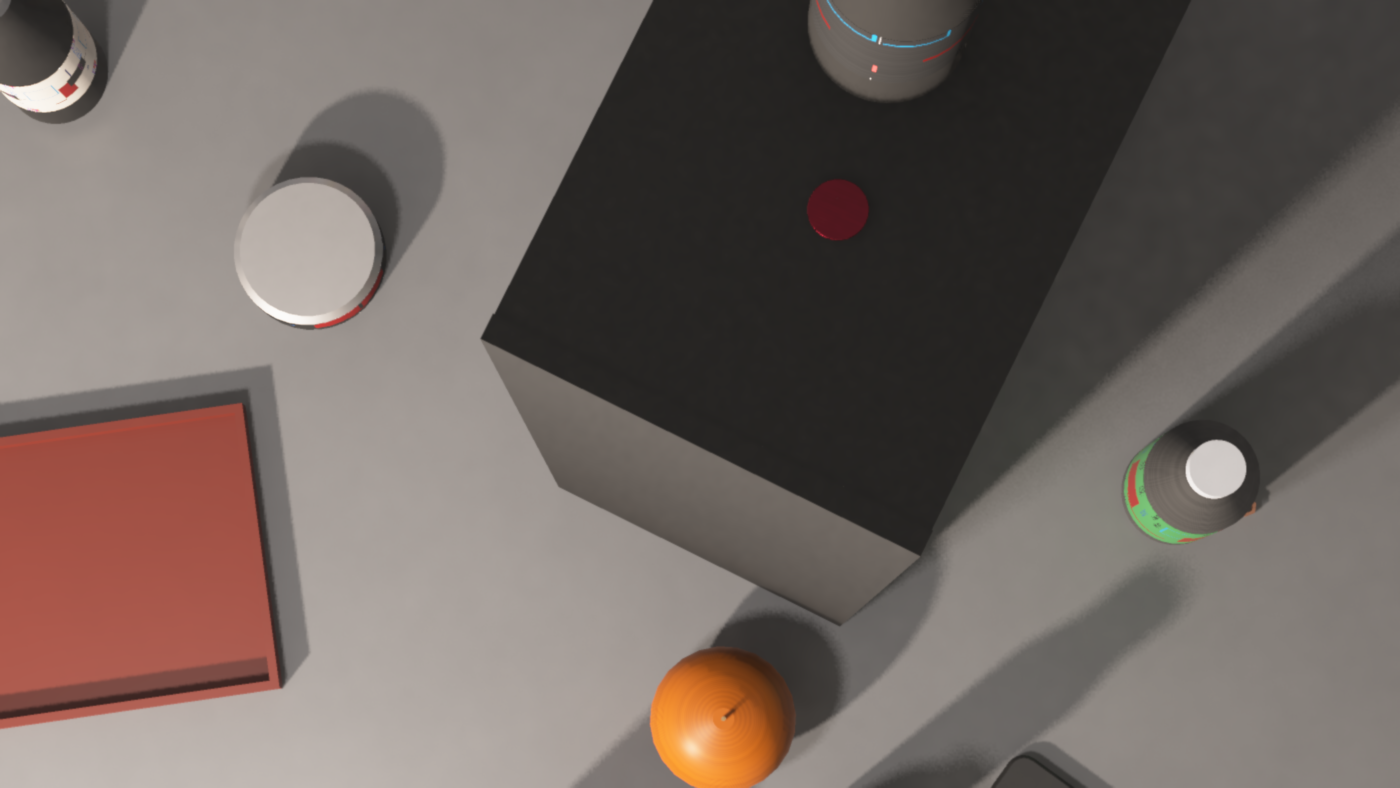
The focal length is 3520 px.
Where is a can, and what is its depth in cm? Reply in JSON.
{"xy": [310, 253], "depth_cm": 200.8}
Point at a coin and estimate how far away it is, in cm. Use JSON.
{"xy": [838, 209], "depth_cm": 130.1}
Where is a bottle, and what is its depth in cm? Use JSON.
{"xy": [1191, 482], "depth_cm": 186.6}
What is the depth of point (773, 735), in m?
1.950
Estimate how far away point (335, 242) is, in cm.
200.9
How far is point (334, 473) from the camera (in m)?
2.030
